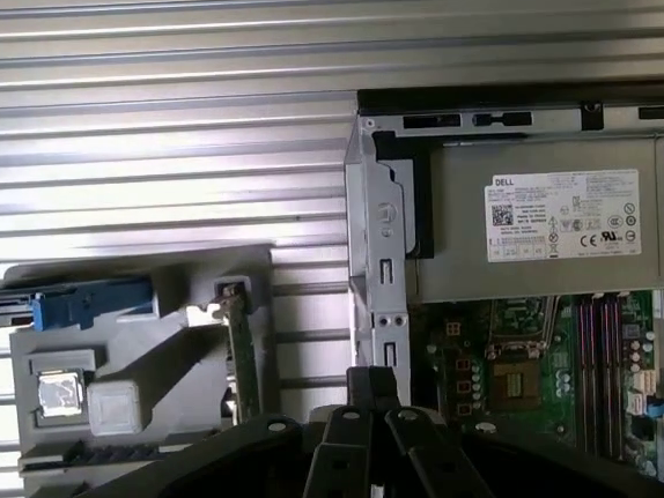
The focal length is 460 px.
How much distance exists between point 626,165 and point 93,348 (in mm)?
392

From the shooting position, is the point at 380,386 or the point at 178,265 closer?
the point at 380,386

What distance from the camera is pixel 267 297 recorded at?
375mm

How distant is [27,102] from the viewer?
374mm

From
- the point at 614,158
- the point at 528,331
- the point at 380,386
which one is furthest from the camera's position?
the point at 528,331

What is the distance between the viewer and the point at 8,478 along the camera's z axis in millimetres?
384

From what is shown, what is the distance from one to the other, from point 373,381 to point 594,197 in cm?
15.3

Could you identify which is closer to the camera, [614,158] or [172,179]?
[614,158]

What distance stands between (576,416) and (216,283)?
0.308 metres

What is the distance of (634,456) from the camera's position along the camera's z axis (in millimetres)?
372

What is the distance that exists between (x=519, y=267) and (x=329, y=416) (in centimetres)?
14.5

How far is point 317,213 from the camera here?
1.241 ft

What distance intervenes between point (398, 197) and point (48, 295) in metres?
0.178

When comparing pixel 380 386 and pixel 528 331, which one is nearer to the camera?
pixel 380 386

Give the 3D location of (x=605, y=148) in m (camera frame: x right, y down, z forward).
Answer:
(0.135, -0.050, 0.223)

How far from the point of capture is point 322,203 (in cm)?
37.8

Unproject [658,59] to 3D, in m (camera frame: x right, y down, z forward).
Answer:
(0.269, -0.156, 0.370)

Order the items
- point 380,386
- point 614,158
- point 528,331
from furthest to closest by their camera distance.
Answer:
point 528,331
point 614,158
point 380,386

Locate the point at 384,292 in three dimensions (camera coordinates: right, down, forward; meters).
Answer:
(0.024, 0.020, 0.209)

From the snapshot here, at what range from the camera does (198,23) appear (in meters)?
0.371

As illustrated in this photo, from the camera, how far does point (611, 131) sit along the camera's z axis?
215mm

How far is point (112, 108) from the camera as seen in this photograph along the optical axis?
0.374m

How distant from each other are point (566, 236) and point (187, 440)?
31.1 centimetres
